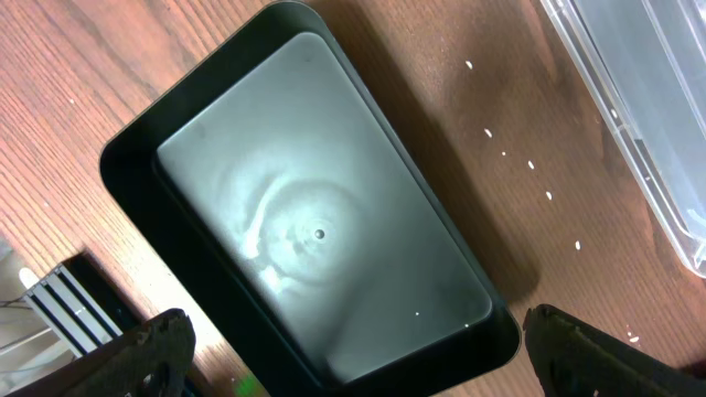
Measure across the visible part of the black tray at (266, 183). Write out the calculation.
Actual span ≈ 18.6 cm
Edge pixels: (201, 304), (415, 166)
Apparent span = √((415 − 201)² + (304 − 166)²) = 255 px
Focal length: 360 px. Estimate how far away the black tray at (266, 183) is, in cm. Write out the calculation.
Distance from the camera = focal length × actual span / apparent span = 360 × 18.6 / 255 = 26.3 cm
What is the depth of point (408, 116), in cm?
24.6
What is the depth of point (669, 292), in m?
0.253
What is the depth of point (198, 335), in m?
0.320
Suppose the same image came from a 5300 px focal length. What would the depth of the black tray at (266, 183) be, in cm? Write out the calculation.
Distance from the camera = focal length × actual span / apparent span = 5300 × 18.6 / 255 = 386.6 cm
